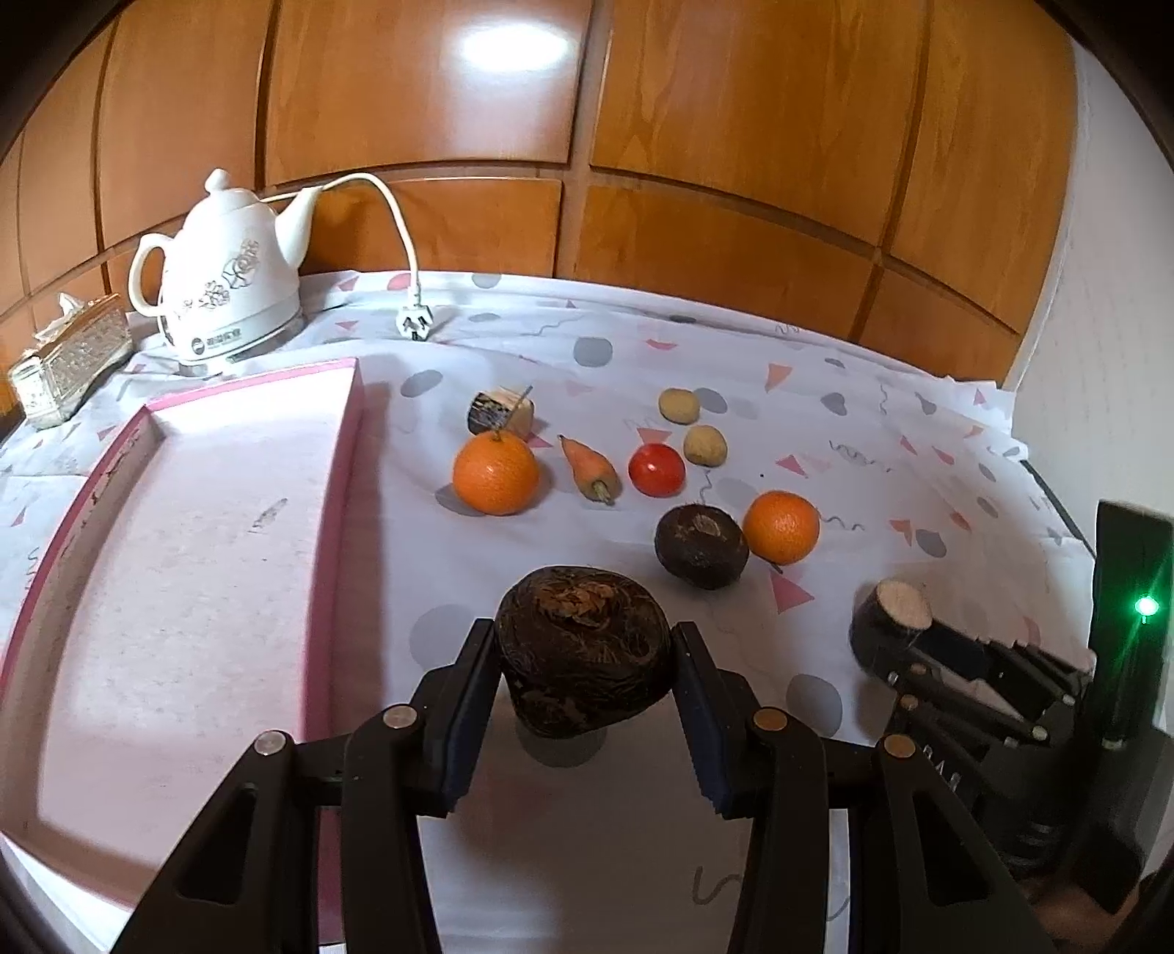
which way does the cut stub need to move to get to the white kettle? left or right? Left.
Which way in the image, up or down, should the robot move the white kettle to put it at the dark brown lumpy root? Down.
Is the dark brown lumpy root less than 2cm wide from edge to edge? No.
In this photo, with respect to the small carrot, does the white kettle appear left or right? Left.
